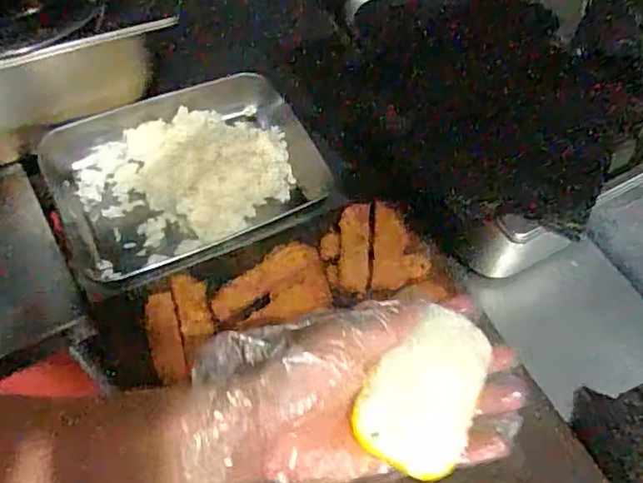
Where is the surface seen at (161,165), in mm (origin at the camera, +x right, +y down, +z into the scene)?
(-169, -80, 629)

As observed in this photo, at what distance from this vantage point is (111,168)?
0.635m

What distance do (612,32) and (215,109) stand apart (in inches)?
15.68

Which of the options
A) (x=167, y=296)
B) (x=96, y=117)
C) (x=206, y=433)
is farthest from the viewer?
(x=96, y=117)

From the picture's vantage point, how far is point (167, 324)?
1.664 feet

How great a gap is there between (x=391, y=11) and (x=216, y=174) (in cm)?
25.1

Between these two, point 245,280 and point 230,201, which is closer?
point 245,280

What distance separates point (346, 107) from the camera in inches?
27.20

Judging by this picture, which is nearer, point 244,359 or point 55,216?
point 244,359

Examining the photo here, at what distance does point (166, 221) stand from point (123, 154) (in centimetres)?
9.9

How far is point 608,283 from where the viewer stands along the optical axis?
1.890 feet

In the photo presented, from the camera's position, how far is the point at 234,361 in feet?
0.973

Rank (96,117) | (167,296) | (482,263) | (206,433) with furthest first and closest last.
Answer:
(96,117), (482,263), (167,296), (206,433)

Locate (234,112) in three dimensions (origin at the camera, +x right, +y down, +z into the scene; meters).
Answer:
(-0.098, -0.145, 0.675)

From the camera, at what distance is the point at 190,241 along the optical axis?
0.588 m

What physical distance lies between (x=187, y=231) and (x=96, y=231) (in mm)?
98

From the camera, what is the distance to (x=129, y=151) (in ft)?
2.113

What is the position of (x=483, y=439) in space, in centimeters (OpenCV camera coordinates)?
(8.7, 10.6, 32.0)

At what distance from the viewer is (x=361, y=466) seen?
0.305 m

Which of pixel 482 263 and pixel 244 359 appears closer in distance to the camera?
pixel 244 359

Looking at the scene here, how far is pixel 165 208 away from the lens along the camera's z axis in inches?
24.04

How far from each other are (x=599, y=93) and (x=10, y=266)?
0.578 m

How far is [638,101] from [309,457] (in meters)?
0.402
